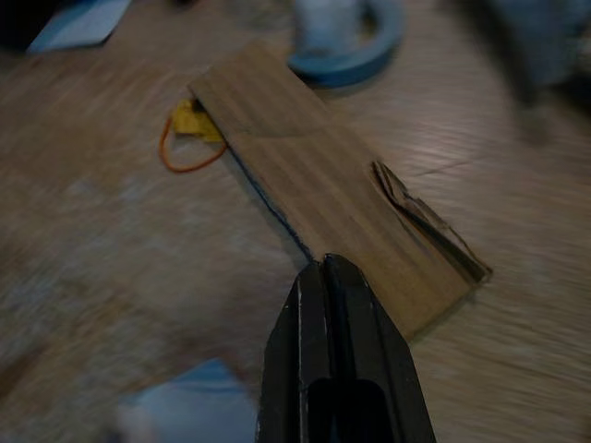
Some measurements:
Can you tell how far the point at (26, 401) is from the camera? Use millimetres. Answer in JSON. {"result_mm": 117}
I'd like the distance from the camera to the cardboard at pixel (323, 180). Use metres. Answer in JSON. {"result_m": 0.133}
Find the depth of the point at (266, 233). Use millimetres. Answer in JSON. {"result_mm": 133}
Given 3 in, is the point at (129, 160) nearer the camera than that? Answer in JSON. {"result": false}
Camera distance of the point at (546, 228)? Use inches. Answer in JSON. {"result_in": 4.5}
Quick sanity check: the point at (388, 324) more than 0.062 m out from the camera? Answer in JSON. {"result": true}
